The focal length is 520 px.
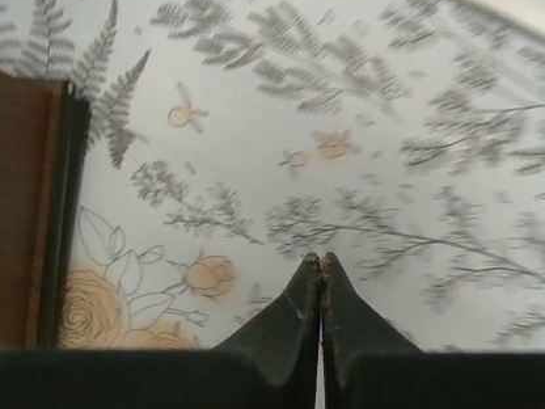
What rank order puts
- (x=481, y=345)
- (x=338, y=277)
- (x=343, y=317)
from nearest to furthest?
(x=343, y=317) → (x=338, y=277) → (x=481, y=345)

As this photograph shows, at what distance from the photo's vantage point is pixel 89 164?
219mm

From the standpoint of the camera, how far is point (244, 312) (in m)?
0.204

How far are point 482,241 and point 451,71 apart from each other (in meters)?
0.068

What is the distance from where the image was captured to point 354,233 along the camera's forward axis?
199 mm

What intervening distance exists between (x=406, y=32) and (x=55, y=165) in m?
0.148

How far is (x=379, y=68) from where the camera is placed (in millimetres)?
201

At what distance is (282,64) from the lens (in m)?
0.208

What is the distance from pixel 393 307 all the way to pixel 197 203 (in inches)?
3.45

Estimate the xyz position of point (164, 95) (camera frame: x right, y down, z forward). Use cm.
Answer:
(-4.4, -4.5, 21.6)

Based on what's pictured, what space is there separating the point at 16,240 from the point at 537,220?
0.193m

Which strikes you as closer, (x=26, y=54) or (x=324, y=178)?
(x=324, y=178)

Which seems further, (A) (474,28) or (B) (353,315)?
(A) (474,28)

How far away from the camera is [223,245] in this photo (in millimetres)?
208

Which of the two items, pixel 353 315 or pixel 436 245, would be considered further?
pixel 436 245

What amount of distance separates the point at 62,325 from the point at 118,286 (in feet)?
0.093

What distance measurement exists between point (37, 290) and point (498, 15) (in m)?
0.210

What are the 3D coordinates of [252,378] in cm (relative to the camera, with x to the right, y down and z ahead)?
(-0.1, 1.3, 4.0)

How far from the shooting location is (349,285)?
11.7 centimetres

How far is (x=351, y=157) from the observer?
0.201m

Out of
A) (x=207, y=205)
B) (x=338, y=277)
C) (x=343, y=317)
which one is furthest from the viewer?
(x=207, y=205)

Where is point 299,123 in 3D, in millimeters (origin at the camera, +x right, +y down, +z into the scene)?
(11, -32, 205)

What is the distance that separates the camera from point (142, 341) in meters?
0.211
